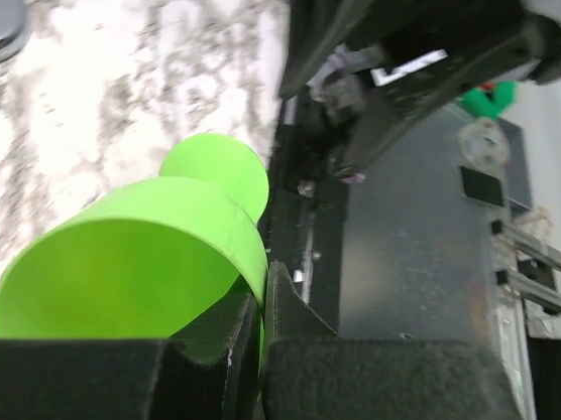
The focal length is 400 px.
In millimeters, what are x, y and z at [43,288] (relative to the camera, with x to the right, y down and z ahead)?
(-77, 26, 128)

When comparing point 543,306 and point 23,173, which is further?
point 543,306

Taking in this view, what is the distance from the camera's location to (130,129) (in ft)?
1.52

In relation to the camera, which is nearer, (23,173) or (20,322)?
(20,322)

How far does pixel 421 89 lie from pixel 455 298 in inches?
21.56

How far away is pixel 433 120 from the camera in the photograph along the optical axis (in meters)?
0.84

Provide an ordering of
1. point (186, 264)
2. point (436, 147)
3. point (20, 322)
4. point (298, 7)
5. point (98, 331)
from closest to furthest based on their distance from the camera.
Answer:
point (20, 322) → point (98, 331) → point (186, 264) → point (298, 7) → point (436, 147)

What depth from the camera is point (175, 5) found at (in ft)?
1.85

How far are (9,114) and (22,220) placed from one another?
11.2cm

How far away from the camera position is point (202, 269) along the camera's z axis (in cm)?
17.4

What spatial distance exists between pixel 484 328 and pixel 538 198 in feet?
6.50

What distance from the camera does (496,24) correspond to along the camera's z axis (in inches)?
8.78

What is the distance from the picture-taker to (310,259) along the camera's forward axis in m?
0.54

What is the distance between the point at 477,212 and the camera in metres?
0.81

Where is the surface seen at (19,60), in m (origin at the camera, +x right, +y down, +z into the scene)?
(-0.277, -0.158, 0.423)

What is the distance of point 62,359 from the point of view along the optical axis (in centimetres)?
3.2

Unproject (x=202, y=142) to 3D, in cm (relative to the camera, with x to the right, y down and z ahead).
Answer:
(-5.0, -4.3, 25.6)

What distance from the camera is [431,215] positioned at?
0.72 metres

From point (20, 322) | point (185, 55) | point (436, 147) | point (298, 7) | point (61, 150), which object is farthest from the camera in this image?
point (436, 147)

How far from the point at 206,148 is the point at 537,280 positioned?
0.88m

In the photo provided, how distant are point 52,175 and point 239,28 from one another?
368 millimetres

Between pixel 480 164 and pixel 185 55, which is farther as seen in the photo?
pixel 480 164

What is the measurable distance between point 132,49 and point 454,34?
405 millimetres
